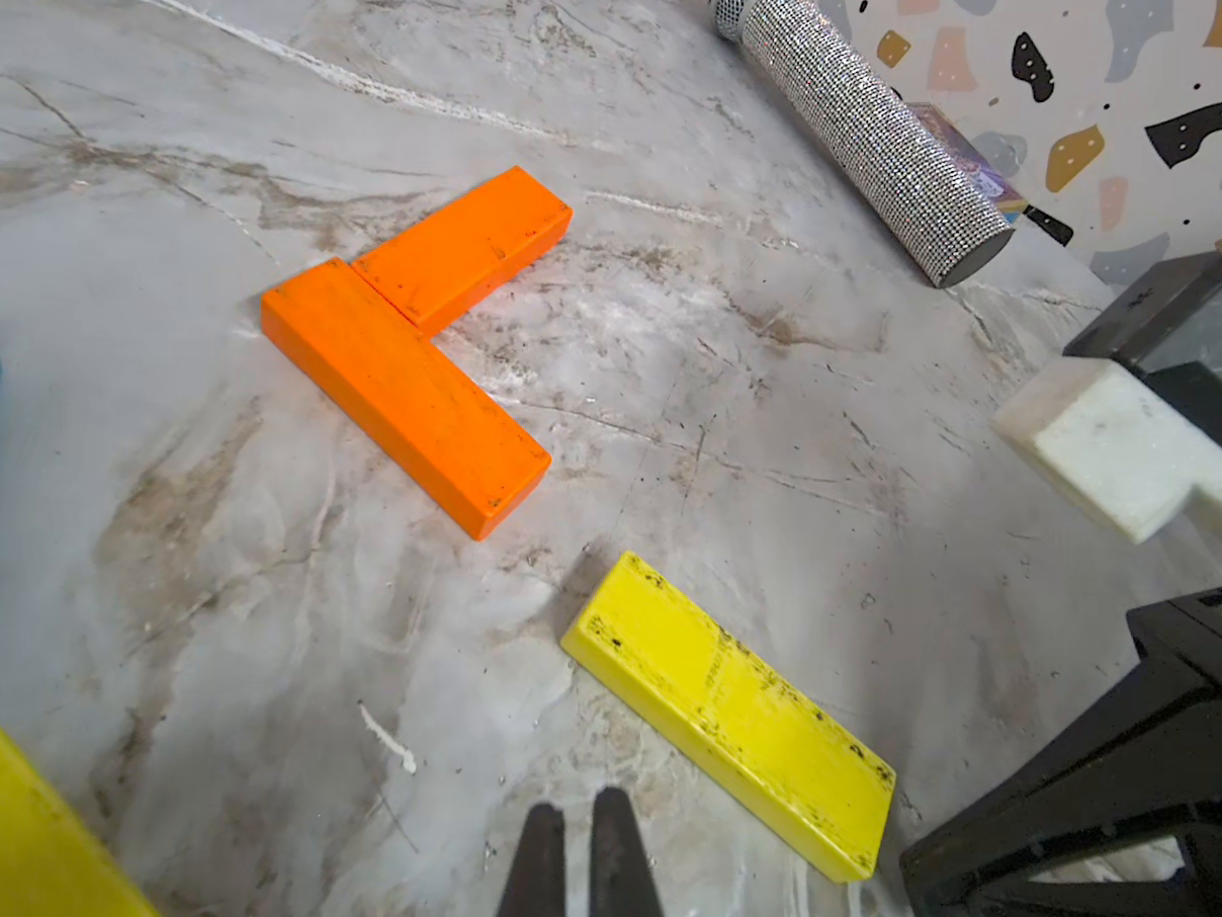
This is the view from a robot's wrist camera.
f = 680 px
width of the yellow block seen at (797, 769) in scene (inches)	1.2
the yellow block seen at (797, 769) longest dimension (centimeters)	8.9
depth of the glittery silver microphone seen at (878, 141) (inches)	13.7
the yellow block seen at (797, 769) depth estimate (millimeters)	170
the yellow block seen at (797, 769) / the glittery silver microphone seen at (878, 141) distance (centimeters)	30.3
